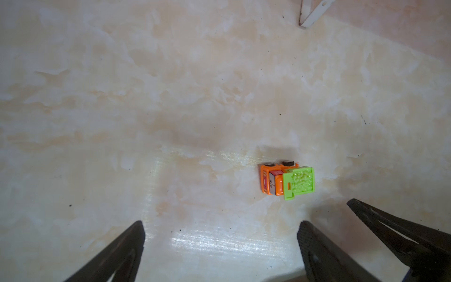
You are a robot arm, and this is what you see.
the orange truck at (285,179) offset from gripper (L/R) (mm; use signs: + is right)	64
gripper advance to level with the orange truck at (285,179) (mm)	60
